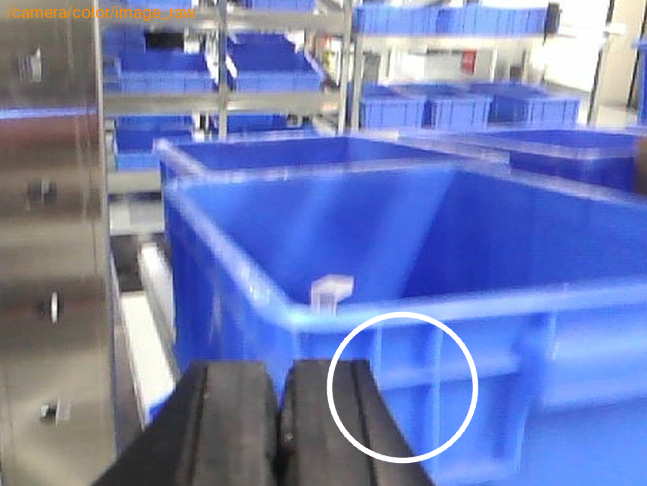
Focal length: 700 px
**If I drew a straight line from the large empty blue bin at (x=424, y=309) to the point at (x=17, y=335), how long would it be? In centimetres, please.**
16.3

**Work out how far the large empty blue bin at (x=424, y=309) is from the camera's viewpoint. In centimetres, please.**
29.5

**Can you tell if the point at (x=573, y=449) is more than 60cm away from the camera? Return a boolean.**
False

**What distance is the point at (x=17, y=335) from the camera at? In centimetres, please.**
27.4

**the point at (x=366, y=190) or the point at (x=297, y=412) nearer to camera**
point at (x=297, y=412)

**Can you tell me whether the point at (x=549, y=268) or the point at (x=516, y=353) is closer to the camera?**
point at (x=516, y=353)

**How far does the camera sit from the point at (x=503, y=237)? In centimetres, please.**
66.3

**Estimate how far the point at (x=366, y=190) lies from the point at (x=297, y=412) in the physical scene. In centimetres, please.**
62.7

